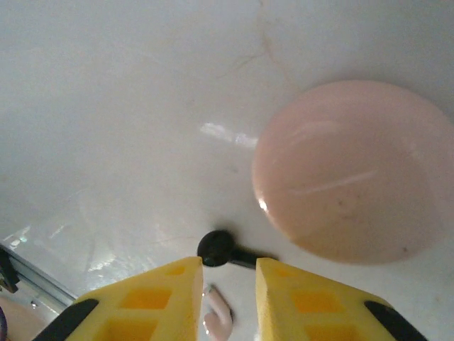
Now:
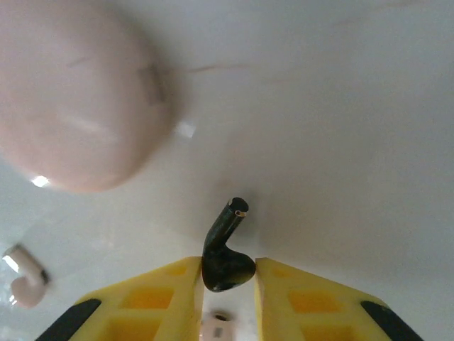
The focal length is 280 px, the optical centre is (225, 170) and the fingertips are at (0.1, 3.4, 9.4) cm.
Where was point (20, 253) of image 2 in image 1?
[216, 293]
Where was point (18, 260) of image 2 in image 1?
[214, 299]
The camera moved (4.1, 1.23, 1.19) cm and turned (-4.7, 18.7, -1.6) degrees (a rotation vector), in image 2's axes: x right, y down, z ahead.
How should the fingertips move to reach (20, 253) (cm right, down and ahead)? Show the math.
Same point in image 1: (216, 293)
Lens distortion: small
Corrected for the turn = (216, 293) rotated by (4.7, -18.7, 1.6) degrees = (119, 272)
Shift in x = 119 - 20 = 99 px
Pixels from centre = 119 - 225 = -106 px
Depth = (focal length · move right - pixels from centre · move ahead) / shift = (280 · 4.1 - (-106) · 1.19) / 99 = (1148 - (-126.14)) / 99 = 1274.14 / 99 = 12.9 cm
Right of the camera ≈ -9.6 cm
Down from the camera ≈ 3.9 cm
From the fingertips = (right, down, depth) - fingertips = (-9.6, 3.9, 12.9) - (0.1, 3.4, 9.4) = (-9.7, 0.5, 3.5) cm
Between the fingers? no
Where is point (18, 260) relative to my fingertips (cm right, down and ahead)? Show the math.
Same point in image 1: (214, 299)
Lens distortion: small
Corrected for the turn = (214, 299) rotated by (4.7, -18.7, 1.6) degrees = (116, 278)
Shift in x = 116 - 18 = 98 px
Pixels from centre = 116 - 225 = -109 px
Depth = (focal length · move right - pixels from centre · move ahead) / shift = (280 · 4.1 - (-109) · 1.19) / 98 = (1148 - (-129.71)) / 98 = 1277.71 / 98 = 13.0 cm
Right of the camera ≈ -9.8 cm
Down from the camera ≈ 4.3 cm
From the fingertips = (right, down, depth) - fingertips = (-9.8, 4.3, 13.0) - (0.1, 3.4, 9.4) = (-9.9, 0.9, 3.6) cm
Between the fingers? no
